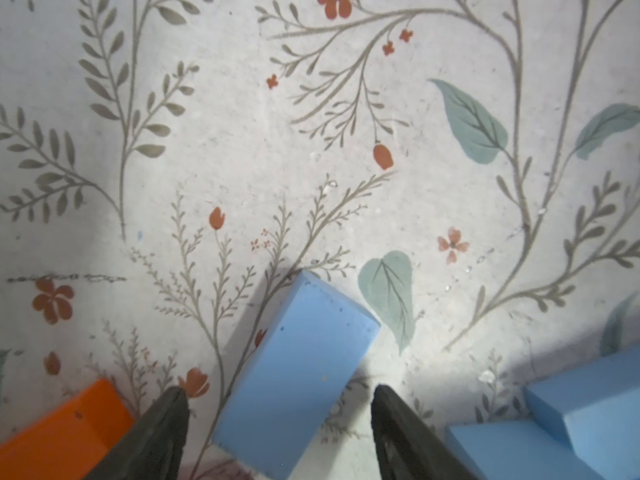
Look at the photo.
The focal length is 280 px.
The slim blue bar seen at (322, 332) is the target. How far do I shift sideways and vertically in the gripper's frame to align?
right 12mm and up 22mm

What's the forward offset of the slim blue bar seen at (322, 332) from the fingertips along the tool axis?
7mm

